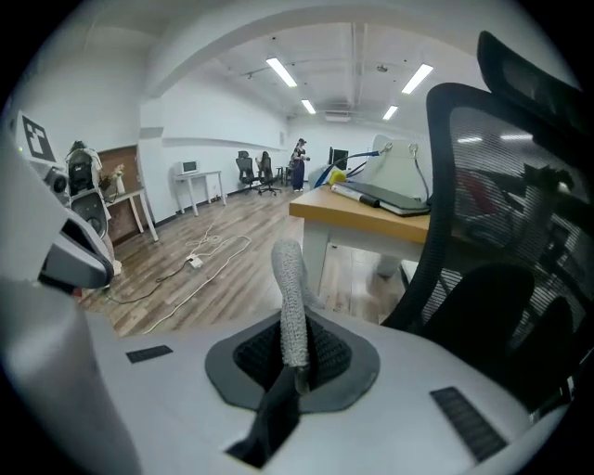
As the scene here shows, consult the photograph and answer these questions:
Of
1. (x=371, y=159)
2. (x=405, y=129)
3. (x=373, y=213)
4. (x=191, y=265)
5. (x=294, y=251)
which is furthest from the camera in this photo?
(x=405, y=129)

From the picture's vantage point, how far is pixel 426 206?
0.797 ft

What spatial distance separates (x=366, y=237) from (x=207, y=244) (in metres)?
1.71

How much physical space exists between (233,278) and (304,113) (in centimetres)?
610.5

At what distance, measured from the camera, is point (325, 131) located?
4255 mm

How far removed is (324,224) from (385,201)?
12.4cm

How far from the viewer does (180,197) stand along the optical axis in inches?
85.80

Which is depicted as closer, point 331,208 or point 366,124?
point 331,208

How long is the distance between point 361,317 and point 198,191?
11.448 ft

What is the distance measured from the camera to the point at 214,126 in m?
2.34

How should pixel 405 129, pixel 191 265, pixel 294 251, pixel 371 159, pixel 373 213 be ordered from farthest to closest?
pixel 405 129 → pixel 191 265 → pixel 371 159 → pixel 373 213 → pixel 294 251

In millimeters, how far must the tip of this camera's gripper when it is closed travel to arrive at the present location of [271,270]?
1112

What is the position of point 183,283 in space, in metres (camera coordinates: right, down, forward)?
(-0.957, 0.366, 0.938)

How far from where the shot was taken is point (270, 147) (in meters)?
4.39

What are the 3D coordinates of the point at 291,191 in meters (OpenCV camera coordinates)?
(-0.207, -1.441, 4.083)

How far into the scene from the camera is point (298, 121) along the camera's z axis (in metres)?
4.46

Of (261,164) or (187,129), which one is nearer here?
(187,129)

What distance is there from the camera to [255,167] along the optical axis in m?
3.71

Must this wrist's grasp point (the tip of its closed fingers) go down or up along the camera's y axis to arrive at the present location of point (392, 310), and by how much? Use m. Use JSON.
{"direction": "down", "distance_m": 0.443}

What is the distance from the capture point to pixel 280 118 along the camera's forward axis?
4.26 m

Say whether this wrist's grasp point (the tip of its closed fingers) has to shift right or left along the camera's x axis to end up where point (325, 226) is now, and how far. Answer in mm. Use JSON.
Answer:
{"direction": "right", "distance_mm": 54}

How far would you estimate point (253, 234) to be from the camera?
5.642ft

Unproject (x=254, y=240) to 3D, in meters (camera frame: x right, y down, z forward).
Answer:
(-0.513, 0.017, 1.588)

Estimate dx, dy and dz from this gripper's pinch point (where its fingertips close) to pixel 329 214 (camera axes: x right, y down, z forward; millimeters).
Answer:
(55, -91, 106)

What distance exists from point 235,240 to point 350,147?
188.04 inches

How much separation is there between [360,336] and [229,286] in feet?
3.69

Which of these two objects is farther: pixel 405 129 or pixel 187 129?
pixel 405 129
